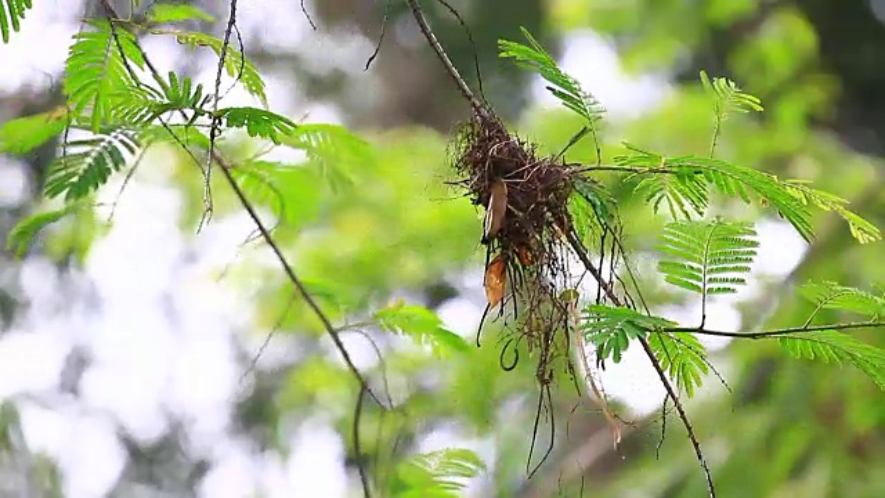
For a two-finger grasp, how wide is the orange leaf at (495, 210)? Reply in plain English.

From the image, the width of the orange leaf at (495, 210) is estimated at 0.014 meters.

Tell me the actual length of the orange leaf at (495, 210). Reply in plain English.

Tip to tip, the orange leaf at (495, 210) measures about 0.043 meters.

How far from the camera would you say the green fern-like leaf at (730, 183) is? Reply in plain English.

The green fern-like leaf at (730, 183) has a depth from the camera of 0.993 meters.

